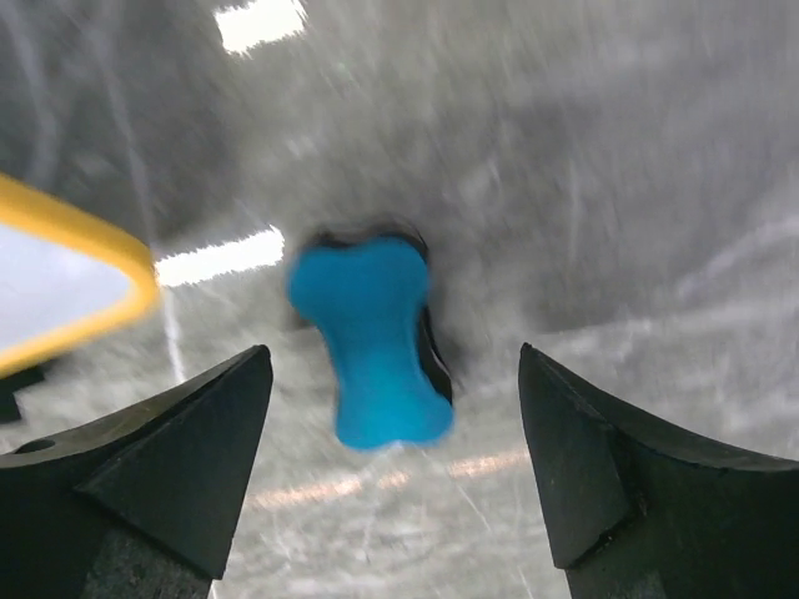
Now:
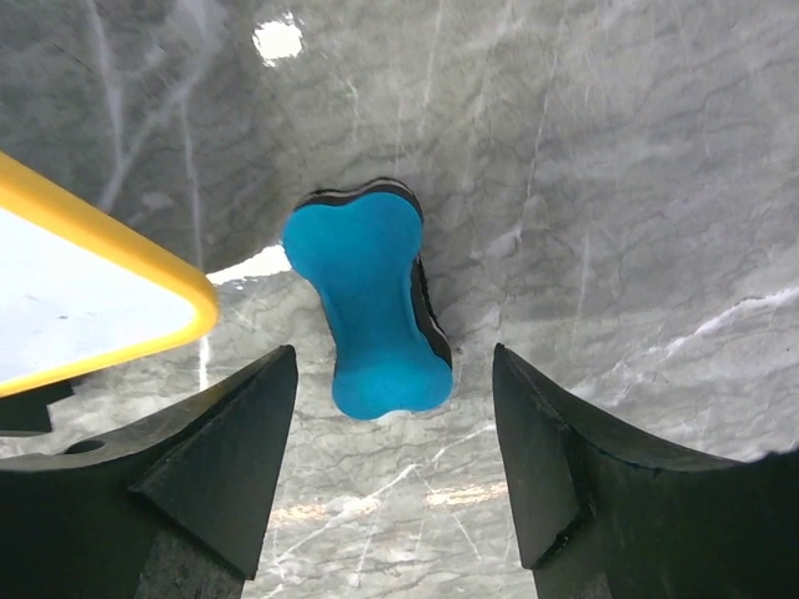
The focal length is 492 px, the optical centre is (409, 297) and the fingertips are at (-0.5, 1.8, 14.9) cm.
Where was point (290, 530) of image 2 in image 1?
[287, 508]
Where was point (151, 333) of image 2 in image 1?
[90, 309]
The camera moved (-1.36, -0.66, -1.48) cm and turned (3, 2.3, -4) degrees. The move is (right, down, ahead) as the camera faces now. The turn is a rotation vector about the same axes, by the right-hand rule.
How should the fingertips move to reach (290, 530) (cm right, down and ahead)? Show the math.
Match in image 1: (287, 508)
Lens distortion: small
Without the rotation = (287, 508) rotated by (-3, -2.3, 4) degrees = (247, 532)
Parallax in x = 247 - 290 = -43 px
Pixels from centre = 247 - 409 = -162 px
Depth = (focal length · move right - pixels from centre · move ahead) / parallax = (492 · (-1.36) - (-162) · (-1.48)) / (-43) = (-669.12 - 239.76) / (-43) = -908.88 / (-43) = 21.1 cm
Right of the camera = (x - centre x) · depth / focal length = (290 - 409) · 21.1 / 492 = -5.1 cm
Down from the camera = (y - centre y) · depth / focal length = (530 - 297) · 21.1 / 492 = 10.0 cm
Offset = (right, down, depth) - fingertips = (-5.1, 10.0, 21.1) - (-0.5, 1.8, 14.9) = (-4.6, 8.2, 6.2) cm
If I closed now, would that point be between the fingertips? no
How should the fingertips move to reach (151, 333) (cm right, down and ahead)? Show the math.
Match in image 1: (90, 309)
Lens distortion: small
Without the rotation = (90, 309) rotated by (-3, -2.3, 4) degrees = (60, 312)
Parallax in x = 60 - 151 = -91 px
Pixels from centre = 60 - 409 = -349 px
Depth = (focal length · move right - pixels from centre · move ahead) / parallax = (492 · (-1.36) - (-349) · (-1.48)) / (-91) = (-669.12 - 516.52) / (-91) = -1185.64 / (-91) = 13.0 cm
Right of the camera = (x - centre x) · depth / focal length = (151 - 409) · 13.0 / 492 = -6.8 cm
Down from the camera = (y - centre y) · depth / focal length = (333 - 297) · 13.0 / 492 = 1.0 cm
Offset = (right, down, depth) - fingertips = (-6.8, 1.0, 13.0) - (-0.5, 1.8, 14.9) = (-6.3, -0.8, -1.9) cm
If I closed now, would that point be between the fingertips? no
